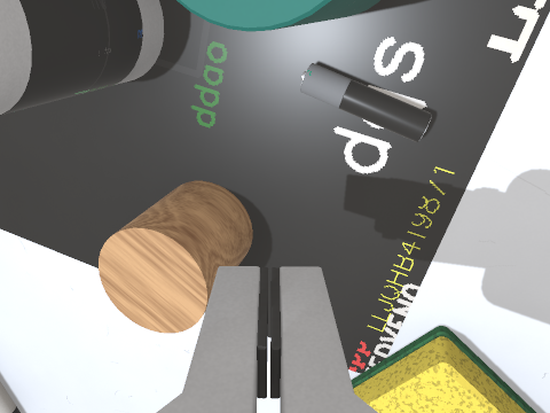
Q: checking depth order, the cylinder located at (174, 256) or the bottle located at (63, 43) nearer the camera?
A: The bottle
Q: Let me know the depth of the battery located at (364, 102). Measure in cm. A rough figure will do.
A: Approx. 15 centimetres
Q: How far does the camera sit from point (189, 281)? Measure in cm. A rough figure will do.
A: Approx. 16 centimetres
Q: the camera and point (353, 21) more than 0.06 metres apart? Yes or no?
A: Yes
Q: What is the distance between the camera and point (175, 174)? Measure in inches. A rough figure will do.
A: Approx. 8 inches
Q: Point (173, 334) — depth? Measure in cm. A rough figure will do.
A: Approx. 23 centimetres
